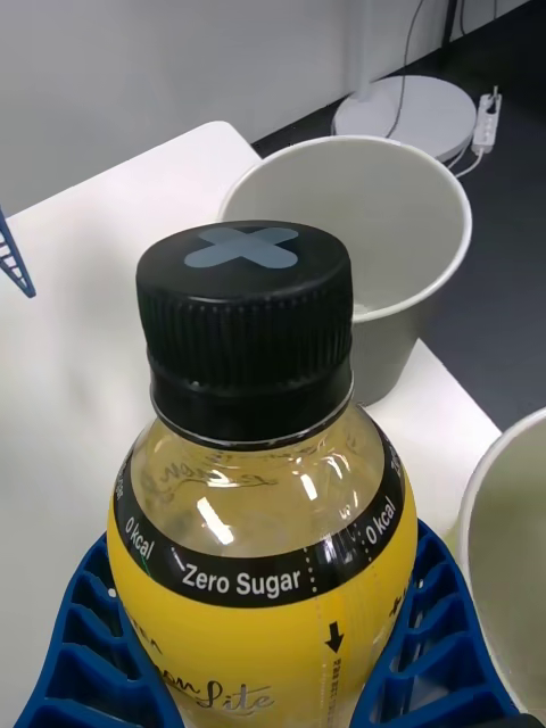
> Depth of pixel (98,243) from the viewer? (in millimeters) Answer in a sentence.
Its depth is about 725 millimeters.
> Along the viewing direction, how far away is pixel (511,460)? (in millimeters) Tell me briefly.
Depth: 274 millimeters.
> Identify the one closer to the camera: pixel (56,29) or pixel (33,267). Tell me briefly.
Going with pixel (33,267).
> How far is pixel (125,254) from pixel (428,379)? (in millimeters) Tell me briefly.
Estimated: 489 millimeters.
> Estimate the distance that separates pixel (56,29) and pixel (33,267). (in millimeters) Answer in a sentence.
That's roughly 1006 millimeters.
> What distance is pixel (100,150) from the camera at? (in millimeters) Tell me briefly.
Roughly 1601 millimeters from the viewpoint.
